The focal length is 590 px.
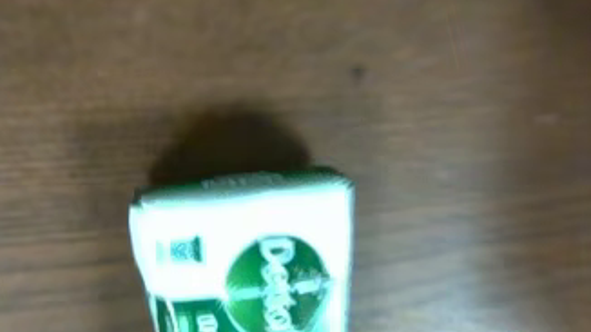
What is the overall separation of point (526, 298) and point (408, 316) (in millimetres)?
40

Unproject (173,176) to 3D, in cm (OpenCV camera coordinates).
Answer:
(-3.5, 0.3, 16.5)

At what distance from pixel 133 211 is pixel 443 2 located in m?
0.105

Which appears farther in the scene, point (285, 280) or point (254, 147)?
point (254, 147)

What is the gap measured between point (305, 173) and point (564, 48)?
0.090 m

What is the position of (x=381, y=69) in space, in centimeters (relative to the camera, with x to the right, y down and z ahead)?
(2.4, -2.8, 17.4)

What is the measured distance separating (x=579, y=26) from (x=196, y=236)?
0.130 metres

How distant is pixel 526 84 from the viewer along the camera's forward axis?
18.6 cm

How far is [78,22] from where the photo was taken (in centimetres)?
15.1

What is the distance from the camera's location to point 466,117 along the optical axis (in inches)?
7.20

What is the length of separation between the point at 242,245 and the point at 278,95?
0.156ft

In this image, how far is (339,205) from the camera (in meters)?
0.149

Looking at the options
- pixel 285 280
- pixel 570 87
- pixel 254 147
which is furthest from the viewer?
pixel 570 87

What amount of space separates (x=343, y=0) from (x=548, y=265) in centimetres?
10.7

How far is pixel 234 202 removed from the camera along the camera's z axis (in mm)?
142

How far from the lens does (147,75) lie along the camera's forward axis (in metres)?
0.158

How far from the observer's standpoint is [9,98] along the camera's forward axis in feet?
0.492

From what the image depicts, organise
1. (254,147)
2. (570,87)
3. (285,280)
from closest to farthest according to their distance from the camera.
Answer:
(285,280)
(254,147)
(570,87)

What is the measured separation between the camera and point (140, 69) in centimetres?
15.7

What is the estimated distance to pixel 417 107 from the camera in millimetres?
179

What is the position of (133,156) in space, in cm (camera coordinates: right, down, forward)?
(-4.6, -0.3, 16.1)

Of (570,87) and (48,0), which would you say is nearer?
(48,0)

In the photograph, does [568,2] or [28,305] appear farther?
[568,2]
